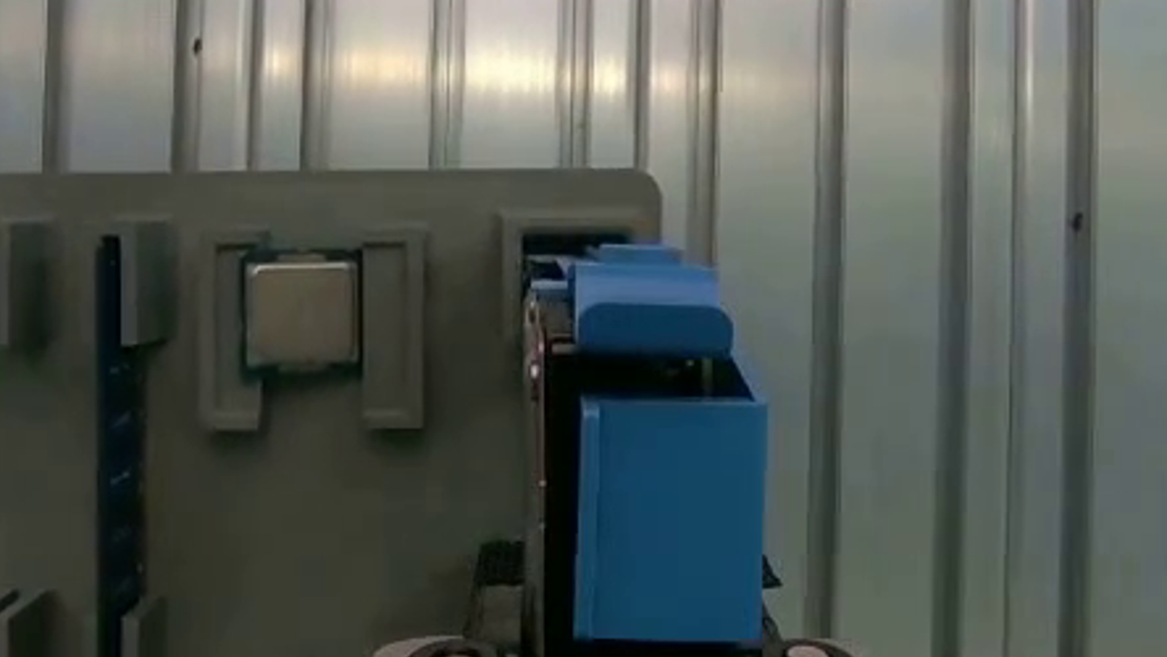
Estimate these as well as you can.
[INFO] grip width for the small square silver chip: 3.2cm
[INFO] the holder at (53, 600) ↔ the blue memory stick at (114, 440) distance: 5.8cm
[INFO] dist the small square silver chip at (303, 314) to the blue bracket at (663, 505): 20.7cm
